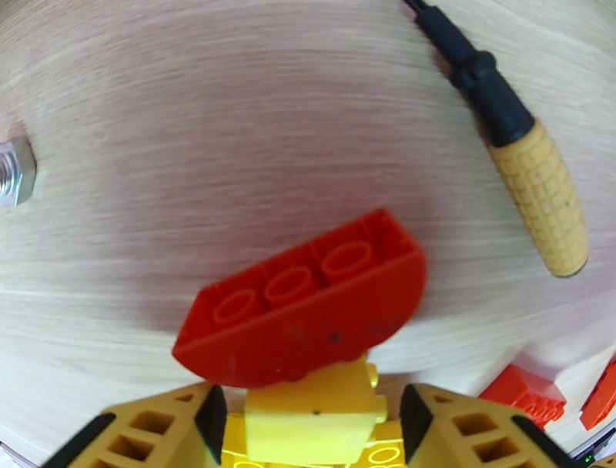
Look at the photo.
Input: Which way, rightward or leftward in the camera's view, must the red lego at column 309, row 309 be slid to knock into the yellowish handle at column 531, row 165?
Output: Rightward
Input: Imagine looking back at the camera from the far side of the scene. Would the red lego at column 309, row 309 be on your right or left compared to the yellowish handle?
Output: Right
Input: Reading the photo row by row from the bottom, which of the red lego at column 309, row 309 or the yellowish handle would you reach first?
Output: The red lego
